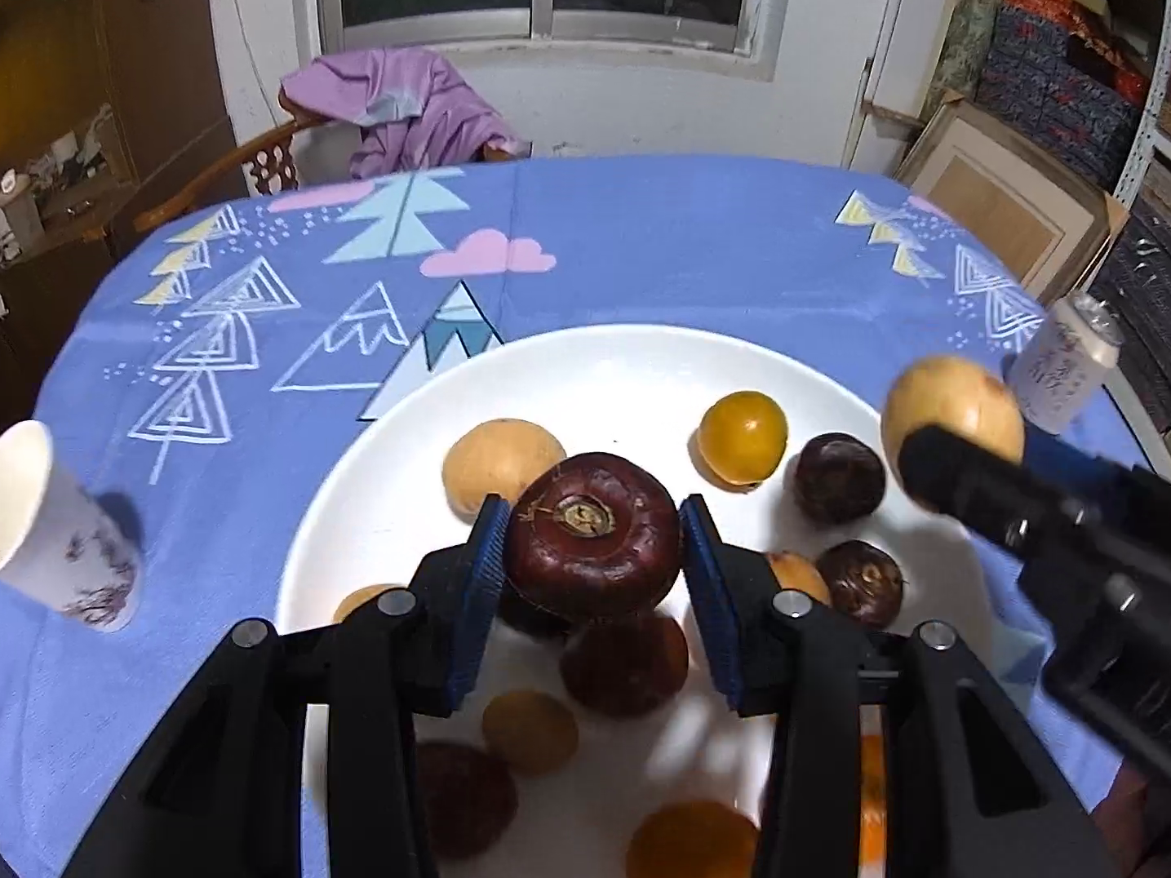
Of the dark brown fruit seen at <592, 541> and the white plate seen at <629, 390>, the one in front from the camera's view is the dark brown fruit.
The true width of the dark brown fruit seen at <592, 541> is 3.8 cm.
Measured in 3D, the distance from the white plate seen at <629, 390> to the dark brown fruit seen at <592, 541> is 12.3 cm.
